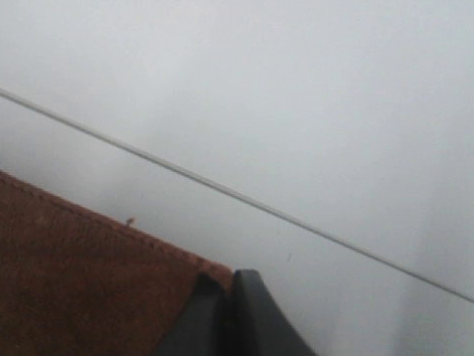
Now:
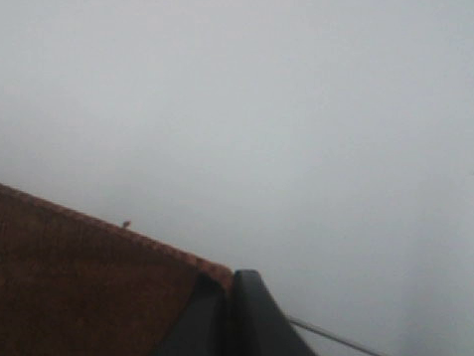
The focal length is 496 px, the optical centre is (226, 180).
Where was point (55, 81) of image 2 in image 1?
[110, 3]
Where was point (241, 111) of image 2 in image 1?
[285, 38]
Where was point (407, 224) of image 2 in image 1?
[435, 152]
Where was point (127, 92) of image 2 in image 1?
[177, 17]
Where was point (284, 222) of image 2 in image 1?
[319, 146]
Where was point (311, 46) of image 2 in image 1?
out of view
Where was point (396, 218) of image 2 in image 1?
[426, 146]
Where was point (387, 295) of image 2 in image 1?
[408, 216]
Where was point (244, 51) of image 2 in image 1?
out of view
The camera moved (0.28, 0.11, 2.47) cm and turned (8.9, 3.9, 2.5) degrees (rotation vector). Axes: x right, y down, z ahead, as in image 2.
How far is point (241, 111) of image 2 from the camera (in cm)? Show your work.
Match in image 1: (285, 38)
Lens distortion: small
Corrected for the turn = (285, 38) rotated by (-8.9, -3.9, -2.5) degrees = (245, 117)
Shift in y = 117 - 111 = 6 px, too small to triangulate
Estimated depth ≈ 28.5 cm
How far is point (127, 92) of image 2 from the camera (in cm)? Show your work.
Match in image 1: (177, 17)
Lens distortion: small
Corrected for the turn = (177, 17) rotated by (-8.9, -3.9, -2.5) degrees = (140, 101)
Shift in x = 140 - 127 = 13 px
Pixels from centre = 140 - 226 = -86 px
Depth = (focal length · move right - pixels from centre · move ahead) / shift = (496 · 0.28 - (-86) · 2.47) / 13 = (138.88 - (-212.42)) / 13 = 351.3 / 13 = 27.0 cm
